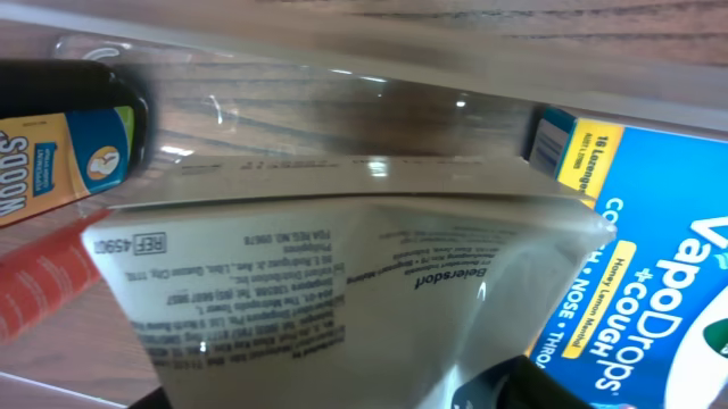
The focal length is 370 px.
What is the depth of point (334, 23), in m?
0.133
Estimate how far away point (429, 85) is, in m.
0.136
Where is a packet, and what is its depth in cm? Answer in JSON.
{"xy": [332, 282], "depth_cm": 5.7}
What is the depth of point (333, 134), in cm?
14.8
